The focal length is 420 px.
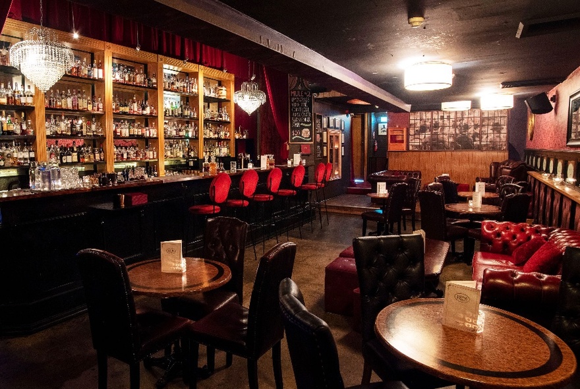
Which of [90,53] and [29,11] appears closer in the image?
[29,11]

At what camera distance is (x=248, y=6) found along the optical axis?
11.3 ft

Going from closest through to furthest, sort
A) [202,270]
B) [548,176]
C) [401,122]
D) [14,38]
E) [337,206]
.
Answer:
[202,270]
[14,38]
[548,176]
[337,206]
[401,122]

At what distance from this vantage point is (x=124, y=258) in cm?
473

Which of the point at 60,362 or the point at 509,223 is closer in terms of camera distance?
the point at 60,362

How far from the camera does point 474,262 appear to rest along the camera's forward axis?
426cm

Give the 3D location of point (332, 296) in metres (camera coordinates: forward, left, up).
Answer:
(3.97, -0.40, -0.96)

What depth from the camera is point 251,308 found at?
2.41m

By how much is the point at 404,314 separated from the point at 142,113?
5.67 meters

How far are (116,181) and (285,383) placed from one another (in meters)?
3.14

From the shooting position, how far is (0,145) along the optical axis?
210 inches

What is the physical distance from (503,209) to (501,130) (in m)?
8.21

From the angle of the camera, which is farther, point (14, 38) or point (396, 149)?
point (396, 149)

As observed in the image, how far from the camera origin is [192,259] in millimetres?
3248

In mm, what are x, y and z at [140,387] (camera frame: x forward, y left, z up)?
(2766, 981, -1267)

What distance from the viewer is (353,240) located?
2.65m

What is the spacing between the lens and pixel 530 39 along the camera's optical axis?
4.78 m

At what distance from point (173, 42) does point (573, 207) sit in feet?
19.9

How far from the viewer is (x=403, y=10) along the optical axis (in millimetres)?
3562

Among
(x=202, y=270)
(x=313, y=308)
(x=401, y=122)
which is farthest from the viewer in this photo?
(x=401, y=122)

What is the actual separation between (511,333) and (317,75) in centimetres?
438

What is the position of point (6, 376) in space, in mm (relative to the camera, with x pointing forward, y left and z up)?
(2889, 1948, -1247)

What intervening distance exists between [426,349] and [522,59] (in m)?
5.52
